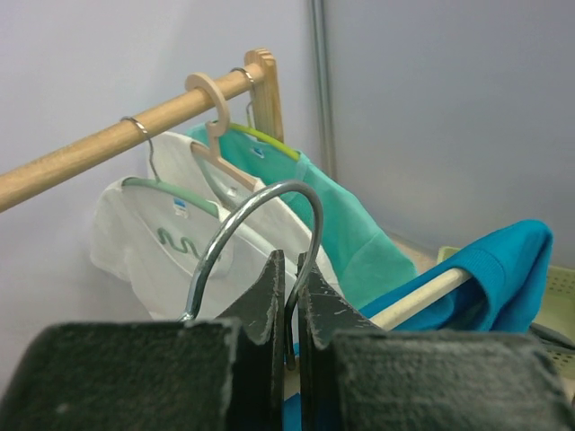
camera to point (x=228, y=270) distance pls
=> 42 cm
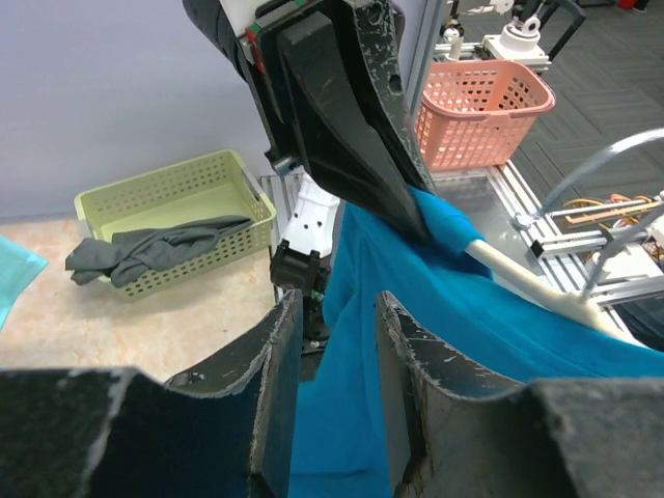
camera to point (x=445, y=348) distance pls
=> 9 cm
